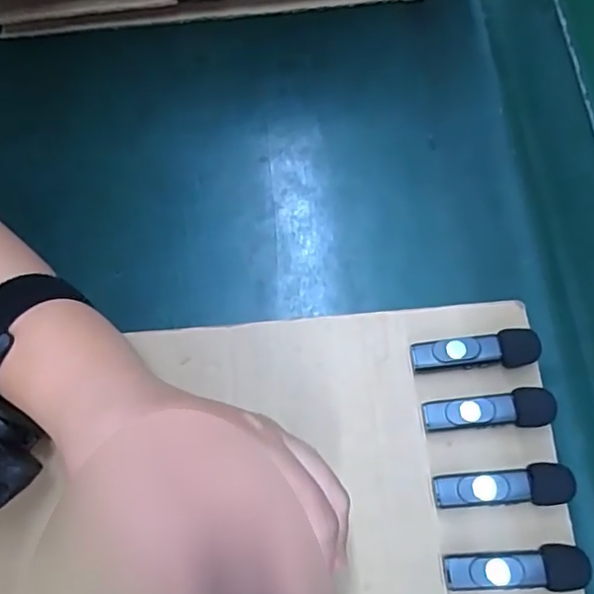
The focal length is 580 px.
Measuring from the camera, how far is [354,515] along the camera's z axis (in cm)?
28.7

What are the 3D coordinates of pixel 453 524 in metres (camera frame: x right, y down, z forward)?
(0.077, 0.112, 0.285)

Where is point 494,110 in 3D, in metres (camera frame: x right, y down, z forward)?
(0.125, -0.119, 0.365)

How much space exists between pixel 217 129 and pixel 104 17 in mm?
118

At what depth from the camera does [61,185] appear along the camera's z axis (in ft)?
1.213

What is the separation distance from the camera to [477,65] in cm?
37.1

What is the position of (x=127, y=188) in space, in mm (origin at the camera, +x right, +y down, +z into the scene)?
(-110, -70, 373)

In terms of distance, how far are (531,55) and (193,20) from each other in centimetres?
23.1

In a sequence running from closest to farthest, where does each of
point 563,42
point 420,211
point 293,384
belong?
point 293,384 < point 420,211 < point 563,42

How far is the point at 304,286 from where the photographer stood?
0.336m

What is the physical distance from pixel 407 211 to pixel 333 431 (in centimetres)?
13.9

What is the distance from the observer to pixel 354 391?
30.6 centimetres

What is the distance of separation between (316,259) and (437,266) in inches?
2.76

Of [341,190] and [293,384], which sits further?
[341,190]

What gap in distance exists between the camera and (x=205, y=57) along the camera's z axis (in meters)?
0.401

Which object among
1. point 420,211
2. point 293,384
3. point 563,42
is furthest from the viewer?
point 563,42

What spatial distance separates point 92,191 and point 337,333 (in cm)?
18.5

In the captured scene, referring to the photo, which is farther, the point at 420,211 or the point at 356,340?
the point at 420,211

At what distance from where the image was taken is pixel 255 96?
0.386m

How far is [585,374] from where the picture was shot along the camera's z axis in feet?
1.010

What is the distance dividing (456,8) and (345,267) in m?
0.196

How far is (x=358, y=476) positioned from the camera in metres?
0.292

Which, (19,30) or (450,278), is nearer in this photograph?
(450,278)
